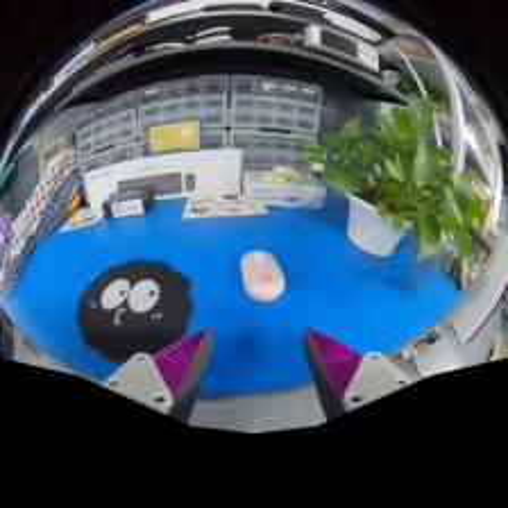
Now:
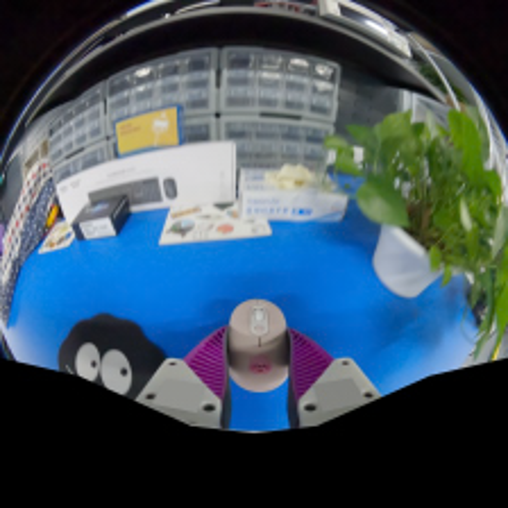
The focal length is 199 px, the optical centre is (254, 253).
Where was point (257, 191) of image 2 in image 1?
[257, 183]
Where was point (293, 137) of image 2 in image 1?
[285, 146]
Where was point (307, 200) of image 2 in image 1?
[294, 191]
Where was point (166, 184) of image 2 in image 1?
[187, 179]
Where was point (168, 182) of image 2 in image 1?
[189, 177]
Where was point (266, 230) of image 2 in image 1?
[264, 211]
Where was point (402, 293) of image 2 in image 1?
[371, 251]
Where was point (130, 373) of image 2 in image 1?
[158, 293]
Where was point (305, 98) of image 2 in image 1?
[293, 116]
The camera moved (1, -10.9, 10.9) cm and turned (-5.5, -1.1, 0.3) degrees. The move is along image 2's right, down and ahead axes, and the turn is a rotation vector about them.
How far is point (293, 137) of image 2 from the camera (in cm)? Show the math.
In image 1: (285, 146)
Lens distortion: too large to triangulate
Estimated depth ≈ 41.7 cm
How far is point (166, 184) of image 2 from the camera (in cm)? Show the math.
In image 1: (187, 179)
Lens distortion: too large to triangulate
Estimated depth ≈ 38.9 cm
